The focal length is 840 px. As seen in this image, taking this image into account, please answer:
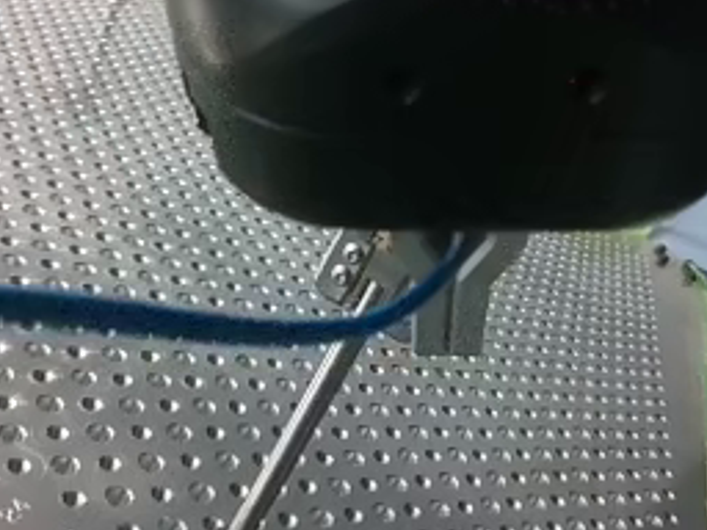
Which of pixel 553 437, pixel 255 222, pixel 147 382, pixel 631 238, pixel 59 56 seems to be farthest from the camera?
pixel 631 238

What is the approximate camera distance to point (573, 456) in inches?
16.18

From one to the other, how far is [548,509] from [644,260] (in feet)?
1.53

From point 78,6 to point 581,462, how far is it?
50.1 centimetres

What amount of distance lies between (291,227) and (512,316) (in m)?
0.15

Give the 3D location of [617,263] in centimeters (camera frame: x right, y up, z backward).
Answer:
(23.0, 0.1, -72.5)

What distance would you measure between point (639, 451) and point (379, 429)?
0.559 feet

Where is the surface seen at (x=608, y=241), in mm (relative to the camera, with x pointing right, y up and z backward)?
(239, 22, -778)

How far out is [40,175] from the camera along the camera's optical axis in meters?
0.42

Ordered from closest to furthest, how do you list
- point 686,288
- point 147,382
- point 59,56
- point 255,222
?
point 147,382
point 255,222
point 59,56
point 686,288

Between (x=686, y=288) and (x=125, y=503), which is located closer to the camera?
(x=125, y=503)

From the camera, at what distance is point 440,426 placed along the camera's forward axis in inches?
15.03

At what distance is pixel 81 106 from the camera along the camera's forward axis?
50.8 centimetres

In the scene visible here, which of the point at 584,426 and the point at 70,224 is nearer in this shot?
the point at 70,224

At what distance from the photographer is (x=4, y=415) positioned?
0.910 feet

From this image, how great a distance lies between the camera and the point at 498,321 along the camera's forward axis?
51.1 cm

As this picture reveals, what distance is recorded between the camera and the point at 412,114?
8.1 cm

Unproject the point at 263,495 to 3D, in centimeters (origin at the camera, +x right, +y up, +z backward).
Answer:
(-2.7, -6.8, -24.9)

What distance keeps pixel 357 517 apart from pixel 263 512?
67 millimetres

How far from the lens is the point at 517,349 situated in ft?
1.60

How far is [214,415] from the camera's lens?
1.051 ft

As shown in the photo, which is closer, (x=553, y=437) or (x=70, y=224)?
(x=70, y=224)

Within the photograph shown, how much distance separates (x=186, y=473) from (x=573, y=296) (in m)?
0.39
